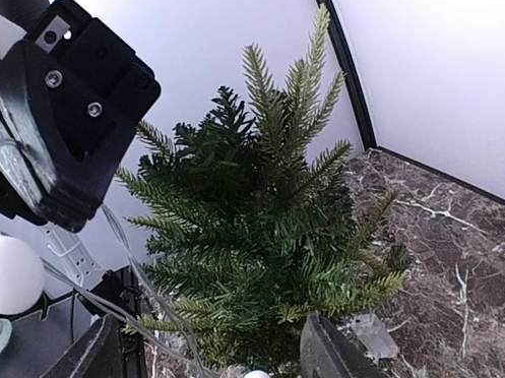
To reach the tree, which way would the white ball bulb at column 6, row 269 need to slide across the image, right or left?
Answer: Right.
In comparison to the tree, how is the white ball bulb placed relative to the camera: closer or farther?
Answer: Closer.
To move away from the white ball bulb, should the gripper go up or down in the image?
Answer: Down.
